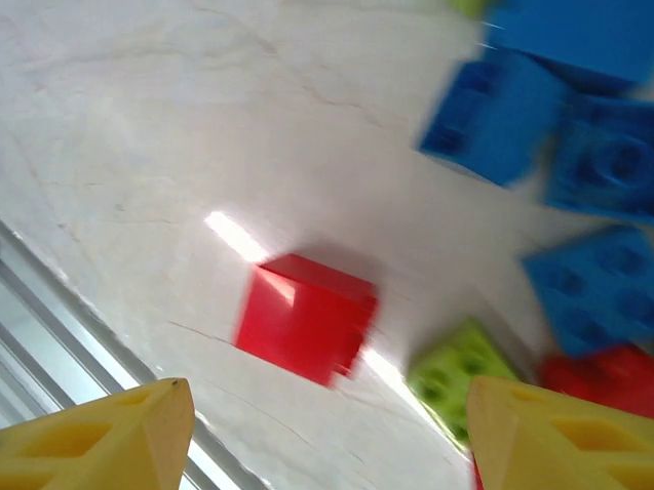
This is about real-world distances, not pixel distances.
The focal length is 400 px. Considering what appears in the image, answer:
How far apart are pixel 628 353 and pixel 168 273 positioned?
0.569 feet

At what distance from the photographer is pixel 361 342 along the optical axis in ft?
0.464

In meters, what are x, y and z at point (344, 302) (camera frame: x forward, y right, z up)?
(0.130, 0.006, -0.019)

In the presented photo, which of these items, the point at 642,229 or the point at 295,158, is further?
the point at 295,158

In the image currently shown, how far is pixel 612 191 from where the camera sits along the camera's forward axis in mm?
114

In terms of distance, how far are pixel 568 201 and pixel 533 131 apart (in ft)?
0.077

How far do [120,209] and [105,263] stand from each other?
0.028m

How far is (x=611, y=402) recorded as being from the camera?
11.4 centimetres

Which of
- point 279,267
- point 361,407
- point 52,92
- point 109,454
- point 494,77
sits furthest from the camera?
point 52,92

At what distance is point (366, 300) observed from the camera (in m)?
0.137

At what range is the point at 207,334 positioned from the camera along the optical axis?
0.590 feet

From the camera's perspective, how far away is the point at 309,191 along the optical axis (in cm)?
16.0

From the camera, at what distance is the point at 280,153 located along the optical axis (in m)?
0.162

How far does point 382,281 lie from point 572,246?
65 millimetres

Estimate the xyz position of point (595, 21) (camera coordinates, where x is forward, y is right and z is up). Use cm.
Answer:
(10.3, 6.8, 5.7)

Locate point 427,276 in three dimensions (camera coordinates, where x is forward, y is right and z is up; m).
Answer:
(0.152, 0.038, -0.012)

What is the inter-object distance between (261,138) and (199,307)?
3.10 inches

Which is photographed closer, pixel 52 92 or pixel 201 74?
pixel 201 74

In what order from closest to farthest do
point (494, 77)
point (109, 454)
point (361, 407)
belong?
point (109, 454) → point (494, 77) → point (361, 407)

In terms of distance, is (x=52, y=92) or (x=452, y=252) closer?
(x=452, y=252)

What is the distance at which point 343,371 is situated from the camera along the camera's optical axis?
13.7 cm

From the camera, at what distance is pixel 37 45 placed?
7.36 inches

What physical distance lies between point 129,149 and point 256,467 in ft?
0.510
